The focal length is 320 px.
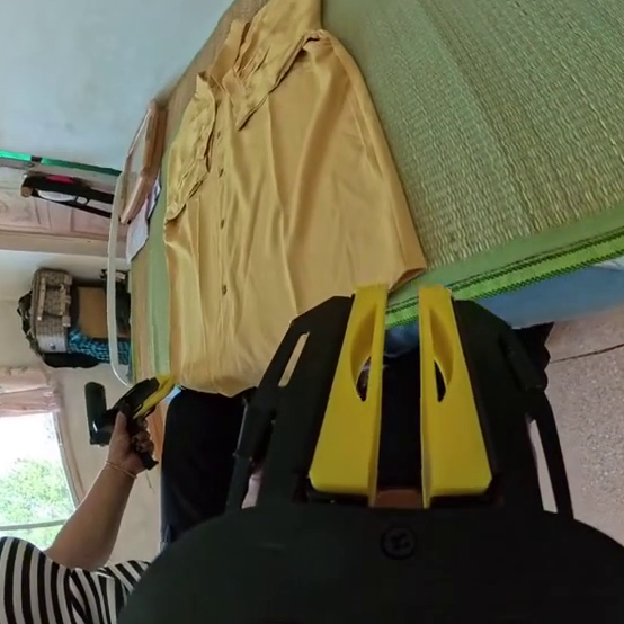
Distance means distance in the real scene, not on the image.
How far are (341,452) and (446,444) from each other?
0.023 meters

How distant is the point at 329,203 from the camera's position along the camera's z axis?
0.320 m

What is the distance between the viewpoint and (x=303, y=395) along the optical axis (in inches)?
3.14

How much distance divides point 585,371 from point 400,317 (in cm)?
61.9

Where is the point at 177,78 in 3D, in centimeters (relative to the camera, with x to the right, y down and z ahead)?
(-54.6, -80.9, 94.0)

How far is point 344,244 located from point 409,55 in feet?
0.690

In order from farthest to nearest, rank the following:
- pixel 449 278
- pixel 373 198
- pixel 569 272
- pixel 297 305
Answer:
1. pixel 297 305
2. pixel 373 198
3. pixel 449 278
4. pixel 569 272

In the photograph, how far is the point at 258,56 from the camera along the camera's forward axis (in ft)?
1.594

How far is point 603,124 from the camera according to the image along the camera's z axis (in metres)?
0.123

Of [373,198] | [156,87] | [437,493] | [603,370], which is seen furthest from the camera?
[156,87]

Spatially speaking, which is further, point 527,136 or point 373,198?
point 373,198

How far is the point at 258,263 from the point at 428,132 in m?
0.270

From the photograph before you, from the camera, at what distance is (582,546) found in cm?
3.2

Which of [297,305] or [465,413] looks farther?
[297,305]

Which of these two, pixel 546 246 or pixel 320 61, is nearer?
pixel 546 246

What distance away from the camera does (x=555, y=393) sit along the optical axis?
1.912 ft

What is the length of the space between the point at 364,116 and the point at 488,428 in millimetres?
315

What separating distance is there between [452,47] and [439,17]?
0.184ft

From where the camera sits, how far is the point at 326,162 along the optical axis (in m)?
0.326

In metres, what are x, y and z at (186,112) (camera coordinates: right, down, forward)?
(-0.377, -0.526, 0.757)

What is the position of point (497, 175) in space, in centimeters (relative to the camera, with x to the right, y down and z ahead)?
(12.7, -9.9, 18.4)

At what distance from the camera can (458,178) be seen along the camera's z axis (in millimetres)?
210

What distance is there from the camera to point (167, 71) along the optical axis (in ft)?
2.961
